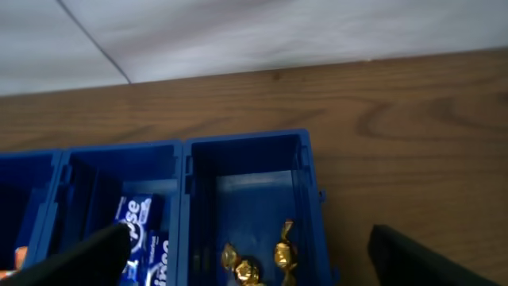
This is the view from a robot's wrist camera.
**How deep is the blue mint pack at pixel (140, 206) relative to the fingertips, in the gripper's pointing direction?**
Roughly 4.3 inches.

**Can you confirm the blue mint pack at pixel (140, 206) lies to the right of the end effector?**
No.

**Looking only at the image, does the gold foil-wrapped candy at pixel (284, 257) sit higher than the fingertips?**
No.

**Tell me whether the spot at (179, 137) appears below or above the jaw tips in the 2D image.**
Above.

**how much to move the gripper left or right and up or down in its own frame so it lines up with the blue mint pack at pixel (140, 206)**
Left: 4.2 inches / down: 3.5 inches.

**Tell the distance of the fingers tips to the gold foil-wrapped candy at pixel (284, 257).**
Roughly 5.9 inches.

